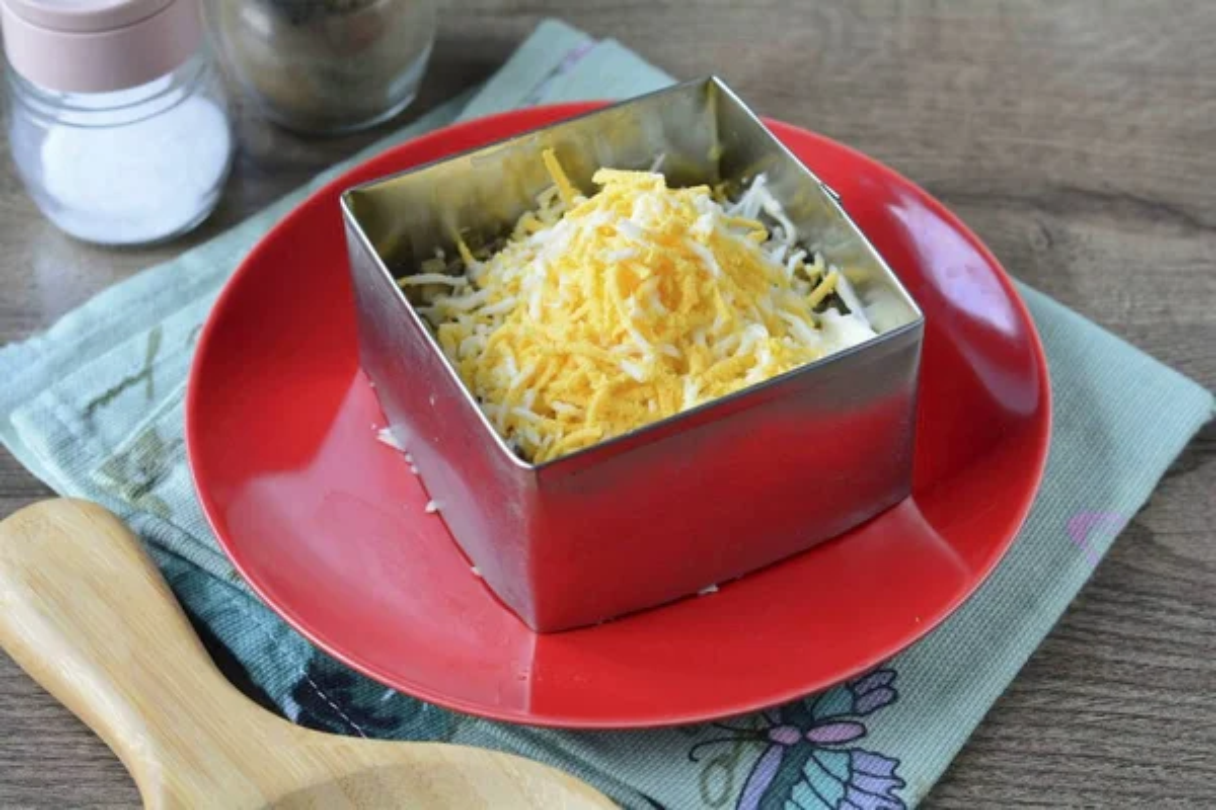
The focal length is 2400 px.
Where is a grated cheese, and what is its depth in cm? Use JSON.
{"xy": [633, 306], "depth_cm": 52.3}
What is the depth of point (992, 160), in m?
0.664
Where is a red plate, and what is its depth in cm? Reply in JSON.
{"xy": [643, 663], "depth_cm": 51.4}
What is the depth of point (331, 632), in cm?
51.1
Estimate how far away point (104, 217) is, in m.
0.616
